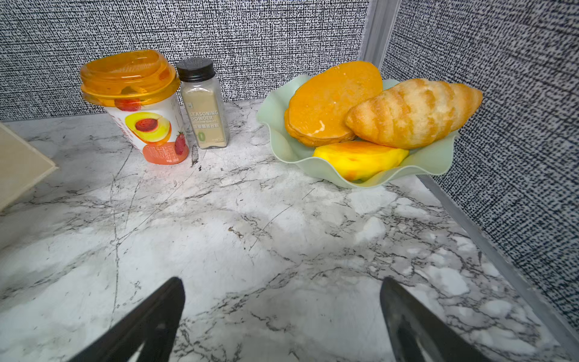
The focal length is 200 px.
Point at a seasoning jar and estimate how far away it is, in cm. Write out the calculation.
Pixel: (200, 82)
Endpoints: (185, 106), (222, 99)
Apparent size = √((222 - 185)² + (106 - 99)²) = 38 px
Physical size ≈ 4.7 cm
Distance = focal length · physical size / apparent size = 200 · 4.7 / 38 = 24.7 cm
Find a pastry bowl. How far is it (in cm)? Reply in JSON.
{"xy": [429, 160], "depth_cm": 20.6}
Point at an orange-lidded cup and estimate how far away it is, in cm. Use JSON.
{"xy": [131, 82], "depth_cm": 20.7}
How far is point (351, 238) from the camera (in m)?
0.204
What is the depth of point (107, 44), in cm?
33.2
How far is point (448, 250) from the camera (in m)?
0.194
